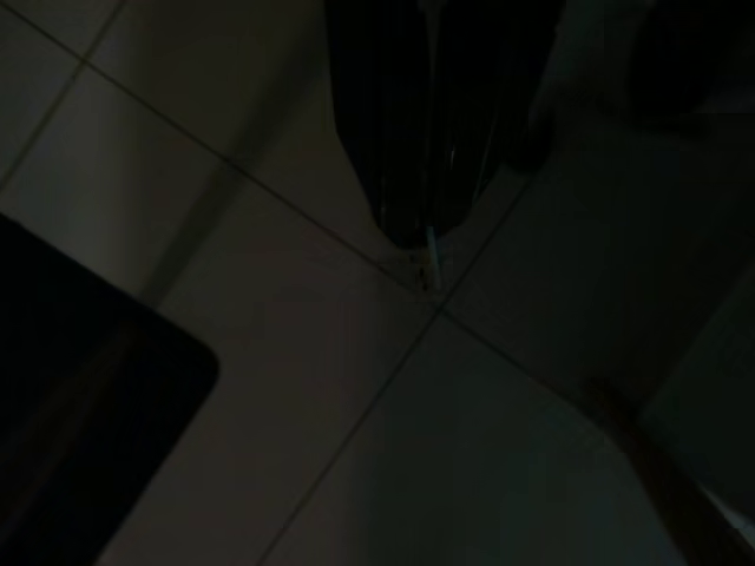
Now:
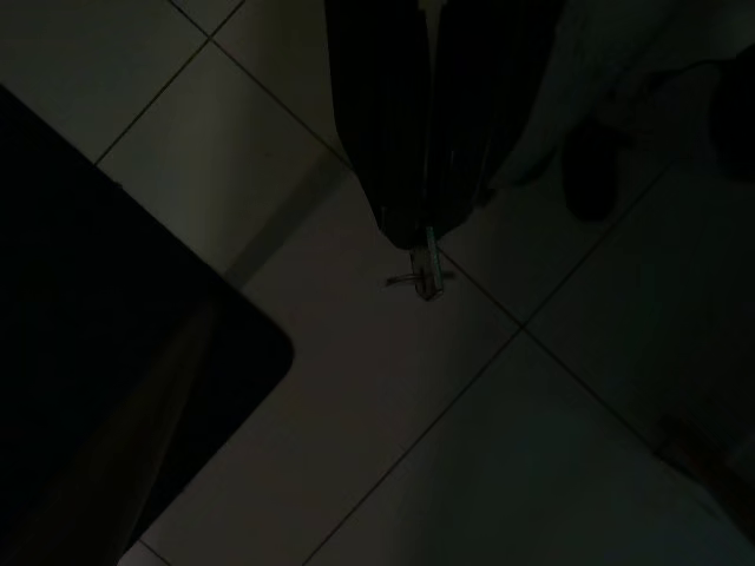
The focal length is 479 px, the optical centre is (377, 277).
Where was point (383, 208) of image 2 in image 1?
on the gripper
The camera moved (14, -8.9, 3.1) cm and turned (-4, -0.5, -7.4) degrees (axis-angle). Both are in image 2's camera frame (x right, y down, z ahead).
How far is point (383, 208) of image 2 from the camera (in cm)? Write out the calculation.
Match in image 1: it moves with the camera, so can't triangulate
Estimated depth ≈ 8.5 cm
